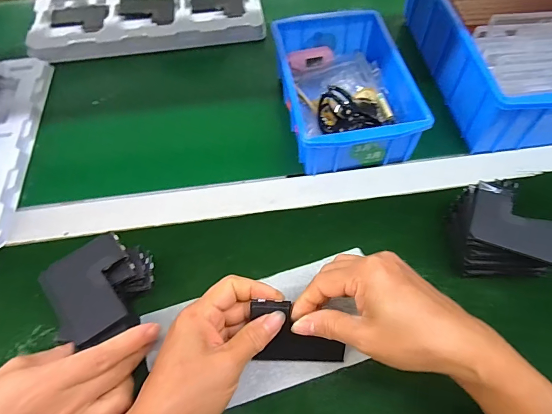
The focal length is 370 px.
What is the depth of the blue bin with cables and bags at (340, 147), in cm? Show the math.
Edge pixels: (338, 12), (370, 165)
True span: about 18.0 cm
Span in pixels = sqrt((370 - 338)^2 + (165 - 12)^2) = 156 px
Depth = focal length * true span / span in pixels = 370 * 18.0 / 156 = 42.7 cm
